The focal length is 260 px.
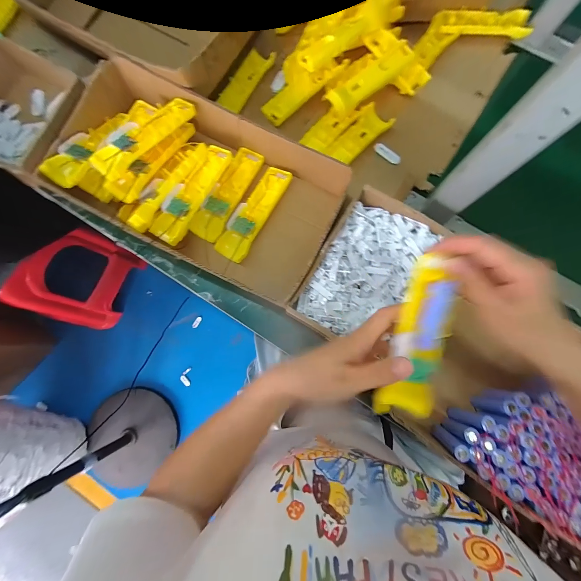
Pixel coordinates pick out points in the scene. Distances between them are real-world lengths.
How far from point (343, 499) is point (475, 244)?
0.244 meters

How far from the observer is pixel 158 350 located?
1.044 metres

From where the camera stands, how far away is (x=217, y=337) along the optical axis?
1.185 m

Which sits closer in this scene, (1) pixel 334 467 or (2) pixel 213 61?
(1) pixel 334 467

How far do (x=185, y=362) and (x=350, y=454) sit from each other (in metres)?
1.011

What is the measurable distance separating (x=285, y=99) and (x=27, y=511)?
1.572 meters

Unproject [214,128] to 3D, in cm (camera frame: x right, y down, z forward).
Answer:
(-12.4, -26.5, 42.6)

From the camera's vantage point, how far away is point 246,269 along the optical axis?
414mm

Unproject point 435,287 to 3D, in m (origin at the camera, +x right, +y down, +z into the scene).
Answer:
(0.134, -0.003, 0.242)

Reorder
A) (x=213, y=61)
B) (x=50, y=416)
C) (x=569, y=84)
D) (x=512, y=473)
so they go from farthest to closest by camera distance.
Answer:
(x=50, y=416) → (x=213, y=61) → (x=512, y=473) → (x=569, y=84)

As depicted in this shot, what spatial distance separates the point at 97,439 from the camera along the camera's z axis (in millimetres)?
1038

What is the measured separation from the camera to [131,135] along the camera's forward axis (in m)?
0.371

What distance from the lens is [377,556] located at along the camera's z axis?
17.7 cm

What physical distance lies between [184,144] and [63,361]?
124.1 centimetres

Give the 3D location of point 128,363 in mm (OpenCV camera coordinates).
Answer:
(-757, 340, 1220)

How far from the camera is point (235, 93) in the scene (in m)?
0.455

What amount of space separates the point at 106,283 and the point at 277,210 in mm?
967

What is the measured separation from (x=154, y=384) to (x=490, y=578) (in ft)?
3.645

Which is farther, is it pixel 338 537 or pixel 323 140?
pixel 323 140

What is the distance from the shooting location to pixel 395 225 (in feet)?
1.225

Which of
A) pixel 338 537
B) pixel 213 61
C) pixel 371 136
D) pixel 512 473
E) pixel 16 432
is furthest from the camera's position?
pixel 16 432

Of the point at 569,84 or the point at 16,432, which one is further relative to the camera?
the point at 16,432

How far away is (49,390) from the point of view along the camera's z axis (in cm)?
112.3
